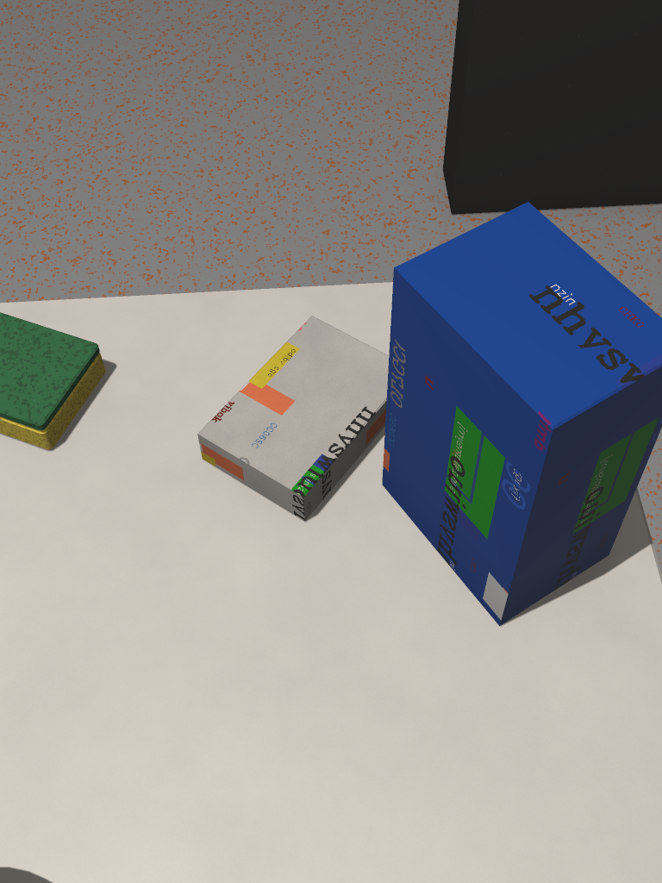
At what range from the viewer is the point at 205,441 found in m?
0.530

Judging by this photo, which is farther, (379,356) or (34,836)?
(379,356)

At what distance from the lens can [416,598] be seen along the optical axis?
49.9cm

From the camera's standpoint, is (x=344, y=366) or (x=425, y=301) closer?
(x=425, y=301)

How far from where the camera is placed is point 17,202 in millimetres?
1803

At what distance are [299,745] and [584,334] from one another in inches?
8.48

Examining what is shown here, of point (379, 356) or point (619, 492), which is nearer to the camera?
point (619, 492)

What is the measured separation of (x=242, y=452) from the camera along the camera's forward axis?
20.51 inches

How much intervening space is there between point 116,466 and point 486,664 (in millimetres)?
214

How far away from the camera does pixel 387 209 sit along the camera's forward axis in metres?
1.784

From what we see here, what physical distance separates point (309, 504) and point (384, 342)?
12.2cm

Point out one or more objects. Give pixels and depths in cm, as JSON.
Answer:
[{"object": "box", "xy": [518, 405], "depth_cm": 37.7}]

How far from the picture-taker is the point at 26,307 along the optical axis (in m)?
0.613

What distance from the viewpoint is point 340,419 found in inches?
20.96

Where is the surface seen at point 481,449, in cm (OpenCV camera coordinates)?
(6.0, 0.3, 41.9)

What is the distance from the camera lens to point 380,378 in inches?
21.58

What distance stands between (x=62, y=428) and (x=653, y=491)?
1070 millimetres

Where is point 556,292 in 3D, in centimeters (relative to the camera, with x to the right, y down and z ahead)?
(8.6, -5.7, 40.1)
